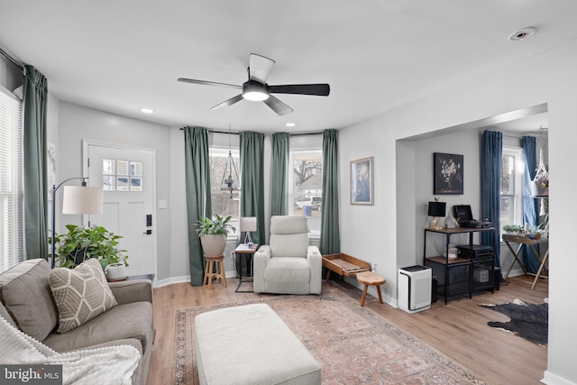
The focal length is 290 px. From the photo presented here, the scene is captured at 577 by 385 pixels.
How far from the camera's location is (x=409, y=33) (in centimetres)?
193

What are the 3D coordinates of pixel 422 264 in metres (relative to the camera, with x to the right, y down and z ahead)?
(1.85, 1.00, 3.98)

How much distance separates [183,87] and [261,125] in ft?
5.72

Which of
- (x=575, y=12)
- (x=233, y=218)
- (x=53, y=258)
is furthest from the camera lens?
(x=233, y=218)

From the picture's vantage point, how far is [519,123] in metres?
4.27

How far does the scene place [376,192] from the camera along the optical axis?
3.97 m

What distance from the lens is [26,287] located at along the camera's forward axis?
5.84ft

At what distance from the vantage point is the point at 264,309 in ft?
7.92

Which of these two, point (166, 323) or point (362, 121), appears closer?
point (166, 323)

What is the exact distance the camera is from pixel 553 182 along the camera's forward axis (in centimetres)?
213

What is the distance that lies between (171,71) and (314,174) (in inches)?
120

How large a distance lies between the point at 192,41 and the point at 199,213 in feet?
9.87

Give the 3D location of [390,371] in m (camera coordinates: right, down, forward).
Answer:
(0.81, 1.42, 2.29)

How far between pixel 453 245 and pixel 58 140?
5239mm

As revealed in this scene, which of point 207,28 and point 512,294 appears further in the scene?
point 512,294

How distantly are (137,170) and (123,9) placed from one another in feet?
9.42

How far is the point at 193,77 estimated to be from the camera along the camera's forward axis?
8.63 ft

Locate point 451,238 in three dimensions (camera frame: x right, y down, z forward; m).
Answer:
(2.37, 0.67, 4.19)

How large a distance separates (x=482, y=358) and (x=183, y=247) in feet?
13.1

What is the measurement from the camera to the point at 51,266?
2629 mm

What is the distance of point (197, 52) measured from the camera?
2.18 m

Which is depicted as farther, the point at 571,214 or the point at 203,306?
the point at 203,306

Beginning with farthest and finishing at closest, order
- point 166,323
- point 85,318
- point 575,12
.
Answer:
point 166,323
point 85,318
point 575,12
